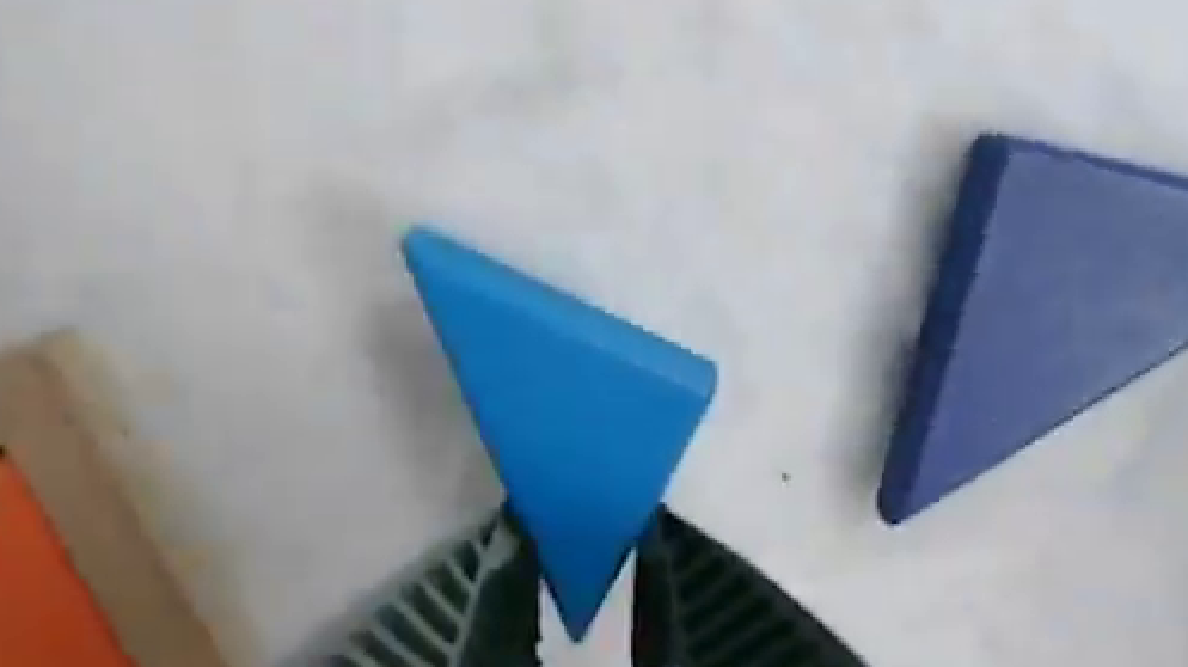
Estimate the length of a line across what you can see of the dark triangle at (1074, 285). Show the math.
Real size ≈ 3.4 cm
Edges: (982, 134), (1132, 379)
Size in the image = √((1132 − 982)² + (379 − 134)²) = 287 px
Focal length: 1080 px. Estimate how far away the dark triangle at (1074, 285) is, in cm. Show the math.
Distance from the camera = focal length × real size / size in the image = 1080 × 3.4 / 287 = 12.8 cm
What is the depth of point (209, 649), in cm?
13.1
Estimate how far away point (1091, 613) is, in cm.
13.6
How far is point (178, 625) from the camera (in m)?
0.130
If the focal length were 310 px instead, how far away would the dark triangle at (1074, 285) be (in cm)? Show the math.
Distance from the camera = focal length × real size / size in the image = 310 × 3.4 / 287 = 3.7 cm
